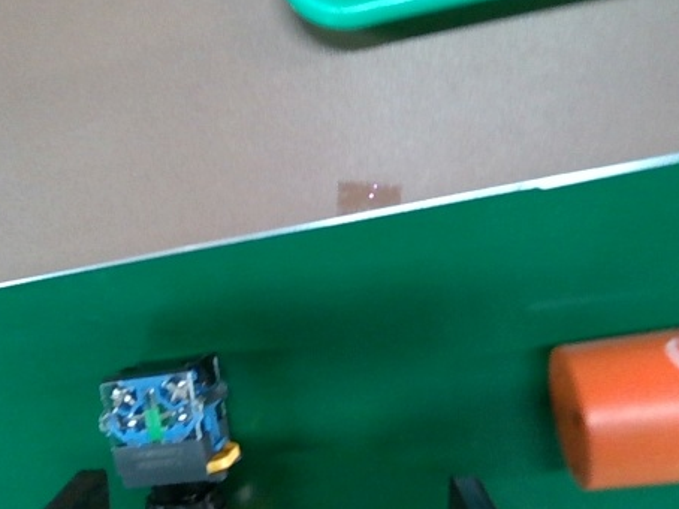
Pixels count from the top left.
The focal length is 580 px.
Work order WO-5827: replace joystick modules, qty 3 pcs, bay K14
- Is it the spot seen at (171, 479) or pixel (90, 135) that's farther from the camera?
- Pixel (90, 135)
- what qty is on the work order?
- The work order lists a quantity of 3 pcs.
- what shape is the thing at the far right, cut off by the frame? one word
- Cylinder
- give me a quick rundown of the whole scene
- A green surface with a pale slanted edge fills the lower part of the view, with a small blue and black component at lower left and an orange cylinder at the right. Above the edge is a plain brownish-grey surface, with part of a rounded green item at the top. Dark tips, probably the gripper's, show along the bottom.
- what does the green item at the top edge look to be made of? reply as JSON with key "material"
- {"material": "plastic"}
- Estimate the camera's range to pixel (159, 41). I need it in centimetres. Round it.
- 27 centimeters
- From where the camera is, is pixel (672, 66) the more distant one compared to pixel (240, 454)? Return a boolean.
- True
